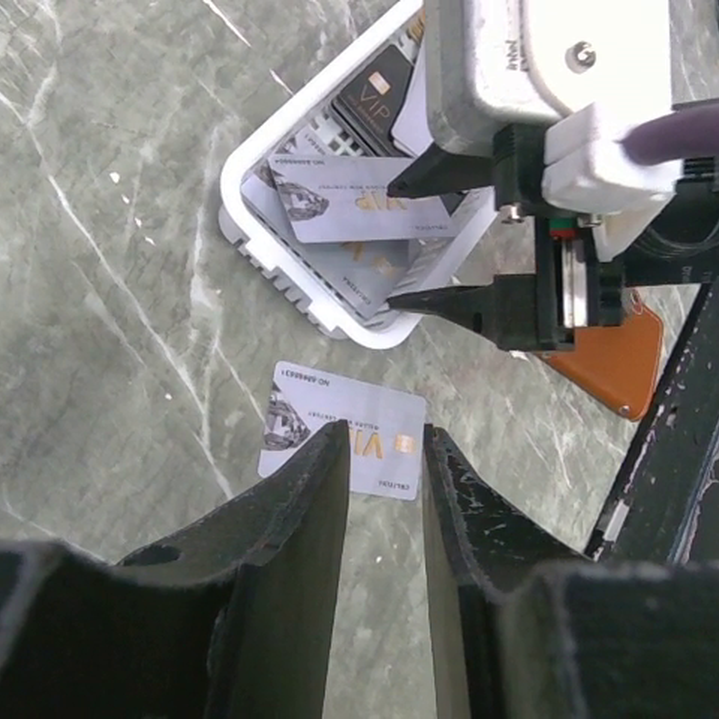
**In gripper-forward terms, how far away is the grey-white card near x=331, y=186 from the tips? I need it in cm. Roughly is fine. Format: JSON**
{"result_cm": 18}

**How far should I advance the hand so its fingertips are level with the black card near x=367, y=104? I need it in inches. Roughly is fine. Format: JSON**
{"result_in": 9}

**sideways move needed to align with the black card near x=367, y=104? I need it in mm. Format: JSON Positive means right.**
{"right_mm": -19}

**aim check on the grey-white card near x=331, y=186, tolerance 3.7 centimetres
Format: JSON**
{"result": false}

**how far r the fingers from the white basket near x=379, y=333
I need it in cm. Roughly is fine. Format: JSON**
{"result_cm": 14}

